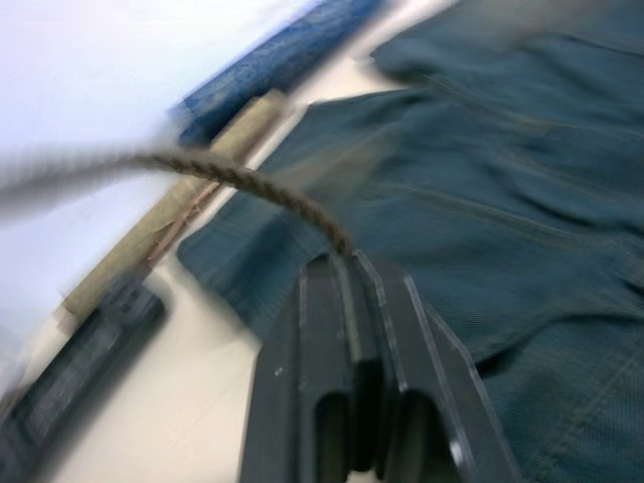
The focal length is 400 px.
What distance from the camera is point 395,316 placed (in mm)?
66

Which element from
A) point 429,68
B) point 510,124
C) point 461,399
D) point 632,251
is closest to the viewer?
point 461,399

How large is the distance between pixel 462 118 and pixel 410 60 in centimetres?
12.1

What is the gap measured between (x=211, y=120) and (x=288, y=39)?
0.497ft

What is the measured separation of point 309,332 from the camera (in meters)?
0.064

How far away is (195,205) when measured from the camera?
1.576 feet

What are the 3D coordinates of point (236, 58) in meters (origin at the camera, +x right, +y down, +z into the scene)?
(-0.116, -0.259, 0.562)

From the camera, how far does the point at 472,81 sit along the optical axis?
0.293 metres

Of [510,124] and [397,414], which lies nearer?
[397,414]

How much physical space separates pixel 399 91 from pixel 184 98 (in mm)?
345

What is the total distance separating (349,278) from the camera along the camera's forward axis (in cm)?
7.5

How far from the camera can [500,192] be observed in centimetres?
21.0

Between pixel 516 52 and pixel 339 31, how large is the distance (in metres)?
0.296

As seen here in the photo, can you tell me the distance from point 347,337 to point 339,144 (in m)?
0.301

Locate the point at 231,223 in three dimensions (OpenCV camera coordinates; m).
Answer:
(-0.084, -0.015, 0.383)

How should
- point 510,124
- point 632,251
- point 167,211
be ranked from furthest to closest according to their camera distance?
point 167,211
point 510,124
point 632,251

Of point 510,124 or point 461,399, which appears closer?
point 461,399

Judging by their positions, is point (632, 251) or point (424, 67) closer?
point (632, 251)

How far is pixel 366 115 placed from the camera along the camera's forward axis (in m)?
0.349

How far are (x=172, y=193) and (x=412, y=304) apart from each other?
1.504 feet

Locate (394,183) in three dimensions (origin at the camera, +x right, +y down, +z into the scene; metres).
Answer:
(0.053, -0.039, 0.272)

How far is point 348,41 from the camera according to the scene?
1.606ft

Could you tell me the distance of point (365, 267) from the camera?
7.6cm
